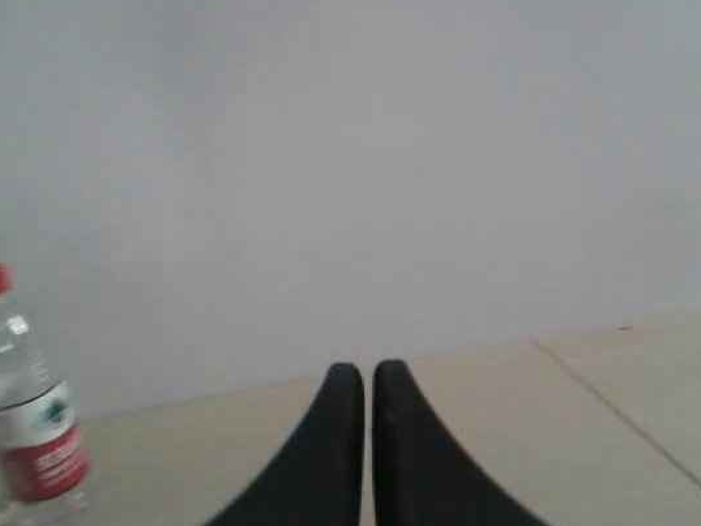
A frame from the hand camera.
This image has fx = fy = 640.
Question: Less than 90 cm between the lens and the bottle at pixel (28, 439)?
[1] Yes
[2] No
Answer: 1

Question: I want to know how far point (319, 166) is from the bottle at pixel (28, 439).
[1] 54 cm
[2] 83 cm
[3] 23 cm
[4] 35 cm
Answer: 4

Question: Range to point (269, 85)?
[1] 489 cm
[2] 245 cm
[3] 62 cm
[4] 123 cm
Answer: 3

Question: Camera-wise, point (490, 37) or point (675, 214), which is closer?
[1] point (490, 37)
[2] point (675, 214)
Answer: 1

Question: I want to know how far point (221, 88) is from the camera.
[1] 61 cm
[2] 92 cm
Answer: 1

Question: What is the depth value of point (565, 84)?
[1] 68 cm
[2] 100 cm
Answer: 1

